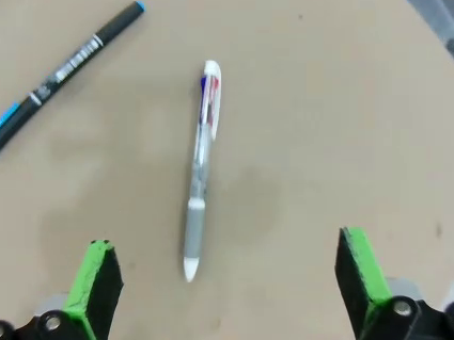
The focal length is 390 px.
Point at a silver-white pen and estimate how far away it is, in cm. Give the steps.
Location: (202, 167)
Edges: (189, 281), (214, 61)
Size in pixels = sqrt((214 - 189)^2 + (281 - 61)^2) = 221 px
Actual size: about 14.8 cm
Depth = focal length * actual size / size in pixels = 390 * 14.8 / 221 = 26.1 cm
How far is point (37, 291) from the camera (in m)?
0.227
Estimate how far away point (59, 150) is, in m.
0.226
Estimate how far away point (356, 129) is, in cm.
29.2
